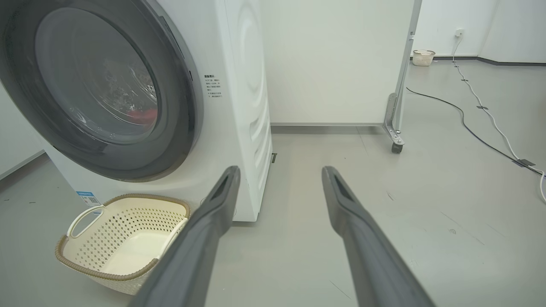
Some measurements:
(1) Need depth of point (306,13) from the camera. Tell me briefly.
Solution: Estimated at 78.3 centimetres.
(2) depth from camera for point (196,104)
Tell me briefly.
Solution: Roughly 41.0 centimetres.
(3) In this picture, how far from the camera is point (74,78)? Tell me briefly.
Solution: It's roughly 49.4 centimetres from the lens.
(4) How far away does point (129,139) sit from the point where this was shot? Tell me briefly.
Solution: Somewhere near 51.8 centimetres.
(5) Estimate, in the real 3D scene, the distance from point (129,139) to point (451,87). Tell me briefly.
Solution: approx 222.6 centimetres
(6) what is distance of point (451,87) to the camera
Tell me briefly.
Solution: The depth is 163.9 centimetres.
